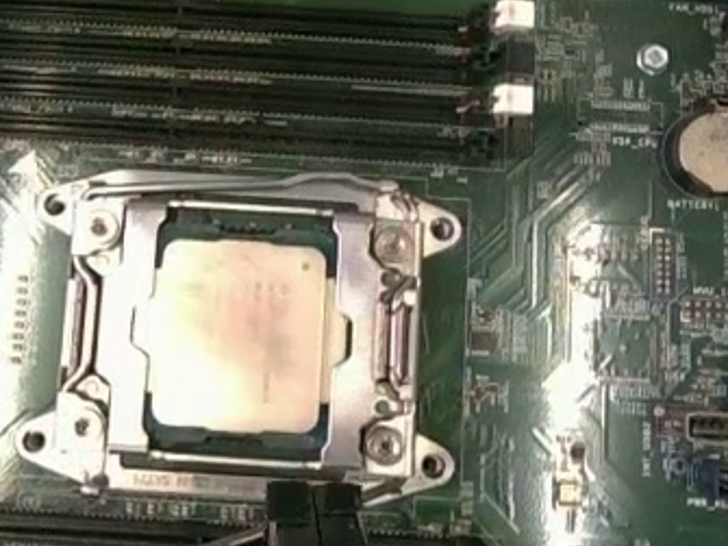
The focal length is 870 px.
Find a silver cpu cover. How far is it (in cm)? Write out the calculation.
Location: (235, 355)
Edges: (67, 329), (419, 339)
Size in pixels = sqrt((419 - 67)^2 + (339 - 329)^2) = 352 px
True size: about 8.2 cm
Depth = focal length * true size / size in pixels = 870 * 8.2 / 352 = 20.3 cm
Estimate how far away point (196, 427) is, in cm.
19.9
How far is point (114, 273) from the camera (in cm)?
20.2
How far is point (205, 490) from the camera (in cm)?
20.0
